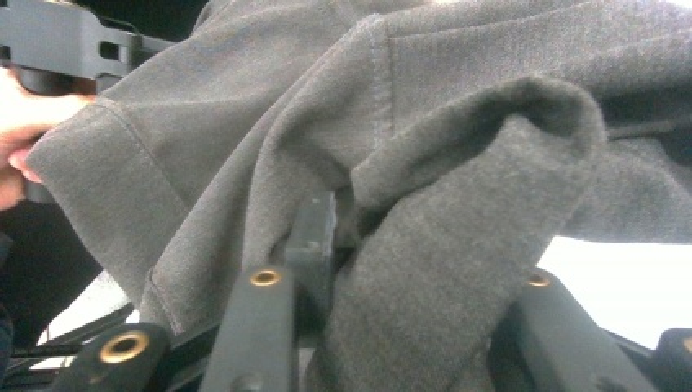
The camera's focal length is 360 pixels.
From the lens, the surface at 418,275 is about 6.6 centimeters away.
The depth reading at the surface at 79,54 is 15.9 centimeters.
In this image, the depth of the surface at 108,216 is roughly 11.4 centimeters.
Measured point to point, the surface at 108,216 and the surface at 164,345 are 7.5 centimeters apart.
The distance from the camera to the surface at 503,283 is 6.2 centimeters.
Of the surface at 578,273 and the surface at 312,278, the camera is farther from the surface at 578,273.
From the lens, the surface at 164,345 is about 5.9 centimeters away.
